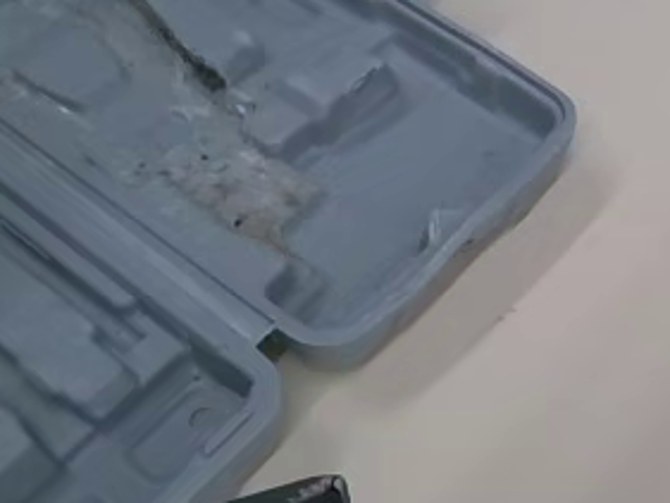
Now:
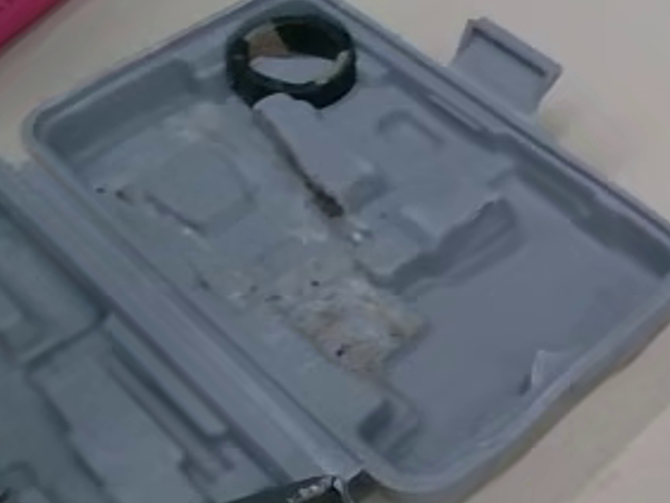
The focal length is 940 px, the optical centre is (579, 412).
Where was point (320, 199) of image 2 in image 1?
[200, 72]
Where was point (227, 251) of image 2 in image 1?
[109, 128]
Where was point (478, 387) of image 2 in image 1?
[377, 246]
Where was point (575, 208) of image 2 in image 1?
[456, 71]
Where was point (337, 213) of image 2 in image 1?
[219, 86]
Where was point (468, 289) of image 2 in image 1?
[358, 154]
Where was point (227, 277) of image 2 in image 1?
[113, 154]
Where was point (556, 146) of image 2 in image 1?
[434, 12]
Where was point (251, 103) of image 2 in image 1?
out of view
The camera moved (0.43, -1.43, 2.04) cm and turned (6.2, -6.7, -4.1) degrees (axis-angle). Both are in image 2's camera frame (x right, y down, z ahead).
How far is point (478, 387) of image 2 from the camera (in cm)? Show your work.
In image 1: (377, 246)
Lens distortion: small
Without the rotation = (377, 246) rotated by (-6.2, 6.7, 4.1) degrees = (500, 342)
Disparity in y = 342 - 387 = -45 px
Pixels from centre = 342 - 412 = -70 px
Depth = (focal length * move down - pixels from centre * move ahead) / disparity = (940 * (-1.43) - (-70) * 2.04) / (-45) = (-1344.2 - (-142.8)) / (-45) = -1201.4 / (-45) = 26.7 cm
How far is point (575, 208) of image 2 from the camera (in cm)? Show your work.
In image 1: (456, 71)
Lens distortion: small
Without the rotation = (456, 71) rotated by (-6.2, 6.7, 4.1) degrees = (589, 180)
Disparity in y = 180 - 208 = -28 px
Pixels from centre = 180 - 412 = -232 px
Depth = (focal length * move down - pixels from centre * move ahead) / disparity = (940 * (-1.43) - (-232) * 2.04) / (-28) = (-1344.2 - (-473.28)) / (-28) = -870.92 / (-28) = 31.1 cm
